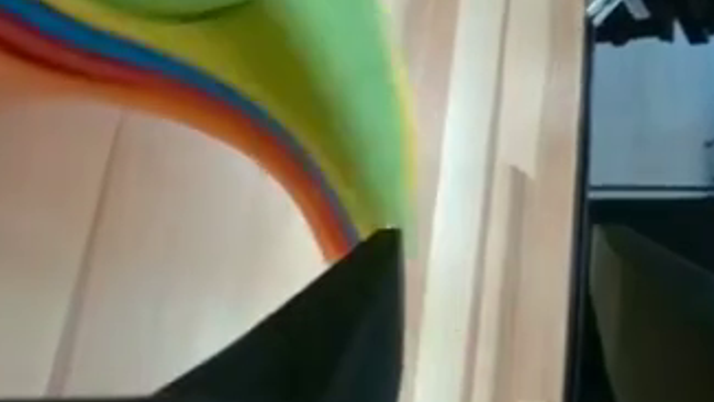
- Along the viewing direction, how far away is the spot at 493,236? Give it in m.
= 0.306
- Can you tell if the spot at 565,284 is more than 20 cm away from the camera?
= yes
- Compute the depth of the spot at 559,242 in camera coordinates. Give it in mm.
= 361
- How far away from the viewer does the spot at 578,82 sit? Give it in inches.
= 15.4
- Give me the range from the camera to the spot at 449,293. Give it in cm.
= 27.2
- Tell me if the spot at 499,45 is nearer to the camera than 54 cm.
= yes
